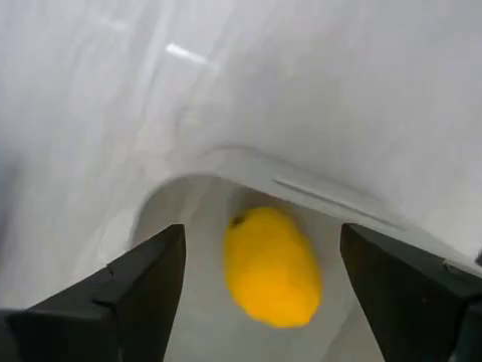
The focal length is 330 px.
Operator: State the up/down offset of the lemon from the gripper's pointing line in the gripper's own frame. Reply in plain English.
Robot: 34 millimeters down in the wrist view.
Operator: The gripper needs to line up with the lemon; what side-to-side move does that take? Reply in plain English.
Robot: Should be 9 millimeters right.
